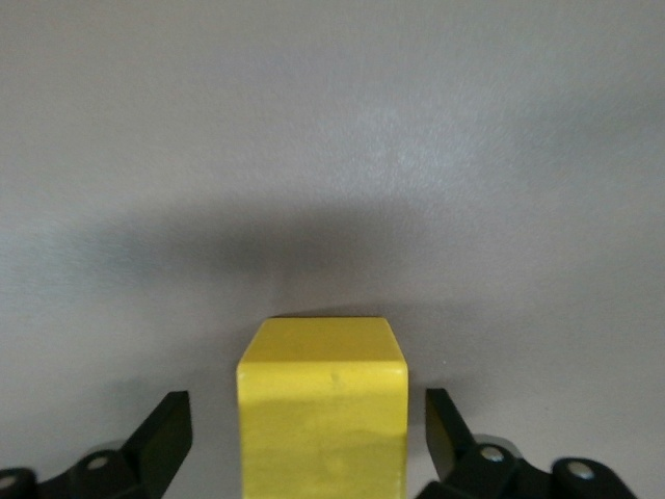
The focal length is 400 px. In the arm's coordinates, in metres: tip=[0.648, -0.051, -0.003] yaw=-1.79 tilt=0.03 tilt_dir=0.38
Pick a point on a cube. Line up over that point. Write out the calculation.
Cube: at (321, 412)
Going straight down, the gripper lands at: (308, 397)
Gap right in the picture ≈ 0.007 m
Gap up in the picture ≈ 0.017 m, ignoring height (the point only appears below the landing spot because of the viewpoint)
Picture right, in the arm's axes = (cos(yaw), sin(yaw)) = (cos(-1.79), sin(-1.79)) = (-0.217, -0.976)
Picture up, in the arm's axes = (-sin(yaw), cos(yaw)) = (0.976, -0.217)
Move = gap right × picture right + gap up × picture up = 0.007 × (-0.217, -0.976) + 0.017 × (0.976, -0.217) = (0.015, -0.011) m
Goal = tip + move = (0.648, -0.051) + (0.015, -0.011) = (0.663, -0.062) m
Length of the move = √(0.015² + (-0.011)²) = 0.019 m
Lined up already (within 0.02 m)? 0.019 < 0.02, so yes
